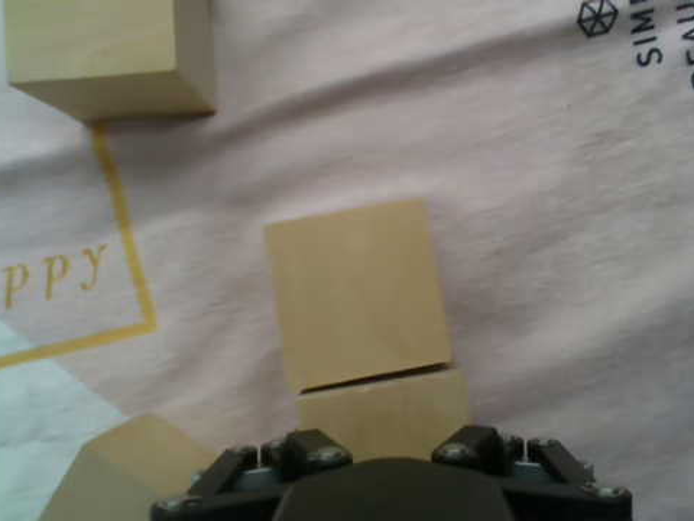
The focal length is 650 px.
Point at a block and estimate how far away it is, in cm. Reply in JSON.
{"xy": [112, 60], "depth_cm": 23.4}
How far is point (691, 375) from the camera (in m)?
0.29
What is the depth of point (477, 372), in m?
0.29
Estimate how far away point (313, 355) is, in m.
0.23
